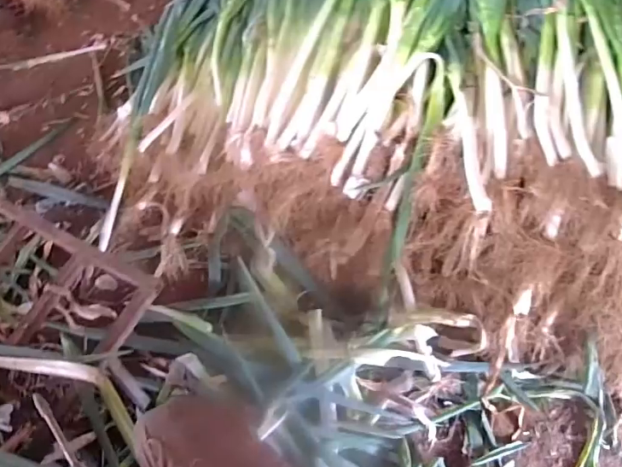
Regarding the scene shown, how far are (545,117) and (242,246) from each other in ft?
2.416

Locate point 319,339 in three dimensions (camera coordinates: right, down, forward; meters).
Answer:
(0.018, 0.224, 1.092)

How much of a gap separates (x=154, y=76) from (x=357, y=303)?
0.855 m

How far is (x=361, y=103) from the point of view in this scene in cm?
110.2

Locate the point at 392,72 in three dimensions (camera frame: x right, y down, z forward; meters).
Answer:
(0.176, -0.343, 1.083)

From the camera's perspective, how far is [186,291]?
1.270 meters

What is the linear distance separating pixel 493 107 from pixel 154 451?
0.860 m

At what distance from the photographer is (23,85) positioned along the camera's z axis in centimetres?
179.9

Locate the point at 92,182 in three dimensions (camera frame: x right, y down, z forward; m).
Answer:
(-0.652, -0.149, 1.472)

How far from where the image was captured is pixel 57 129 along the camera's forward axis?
1.606m

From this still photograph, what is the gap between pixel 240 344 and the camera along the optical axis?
109.6cm

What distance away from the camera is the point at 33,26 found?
1.959m

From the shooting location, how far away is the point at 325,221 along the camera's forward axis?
3.689 ft

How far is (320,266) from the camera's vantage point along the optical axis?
115.4cm

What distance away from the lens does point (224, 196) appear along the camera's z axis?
1240 millimetres
